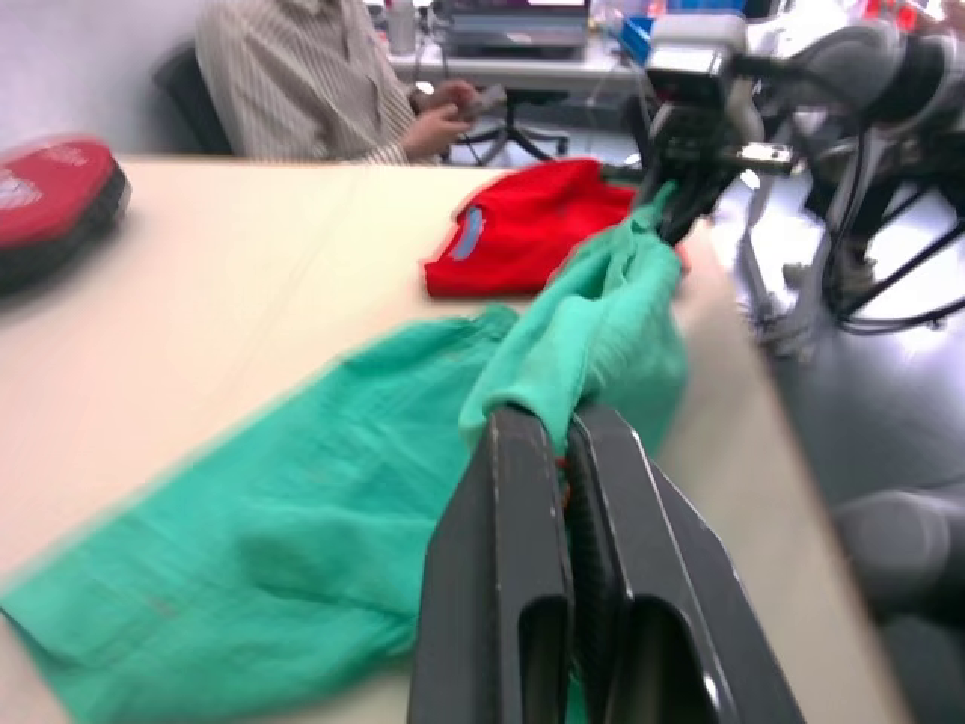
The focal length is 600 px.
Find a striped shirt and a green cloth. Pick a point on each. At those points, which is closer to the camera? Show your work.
Striped shirt: at (303, 83), depth ≈ 91.4 cm
Green cloth: at (249, 589), depth ≈ 27.3 cm
Compare the depths: 27.3 < 91.4
Closer: green cloth
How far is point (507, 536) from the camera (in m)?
0.062
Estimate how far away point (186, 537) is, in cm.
30.9
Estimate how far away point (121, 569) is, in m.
0.291
